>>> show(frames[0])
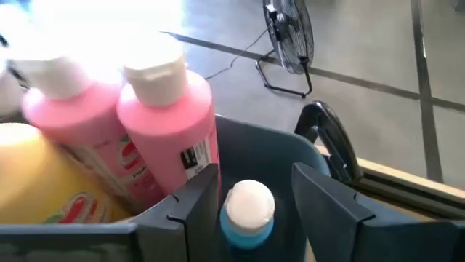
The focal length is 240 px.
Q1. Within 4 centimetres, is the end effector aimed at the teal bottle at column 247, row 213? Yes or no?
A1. Yes.

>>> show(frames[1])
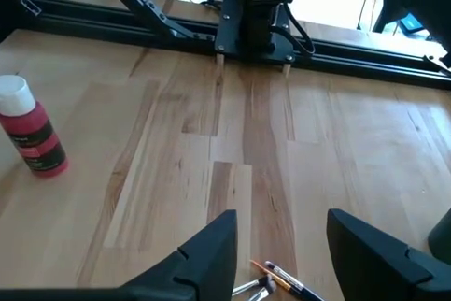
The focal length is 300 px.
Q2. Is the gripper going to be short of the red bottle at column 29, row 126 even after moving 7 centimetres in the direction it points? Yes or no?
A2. Yes.

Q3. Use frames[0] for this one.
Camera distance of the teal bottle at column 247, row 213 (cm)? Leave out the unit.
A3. 12.0

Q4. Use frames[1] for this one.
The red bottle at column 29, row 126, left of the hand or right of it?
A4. left

